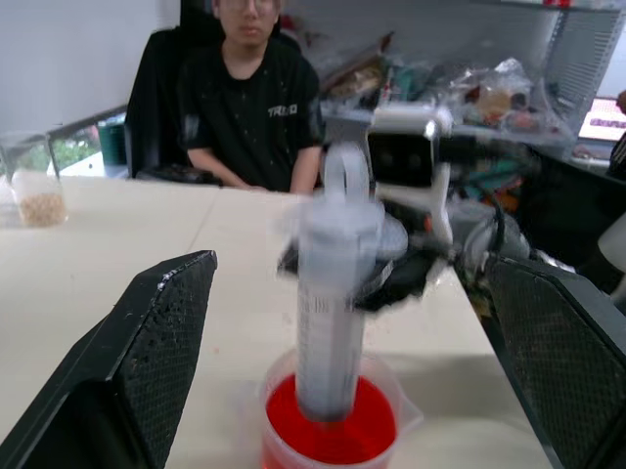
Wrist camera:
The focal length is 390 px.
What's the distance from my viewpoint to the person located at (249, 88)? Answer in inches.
40.9 in

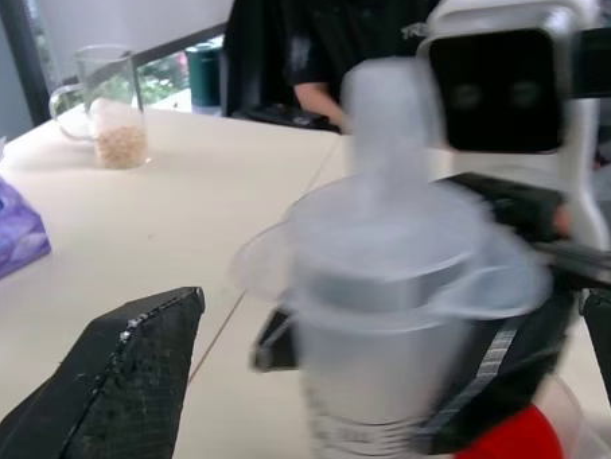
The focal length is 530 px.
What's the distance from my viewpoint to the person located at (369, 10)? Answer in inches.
41.6 in

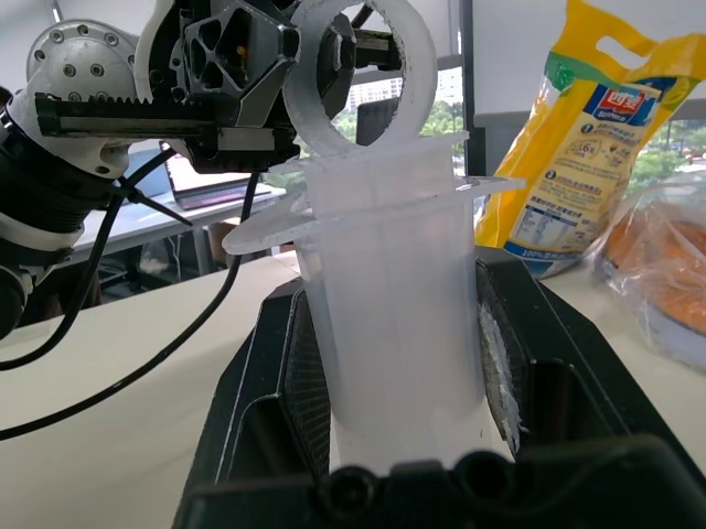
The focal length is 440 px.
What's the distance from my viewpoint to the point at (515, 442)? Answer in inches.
2.7 in

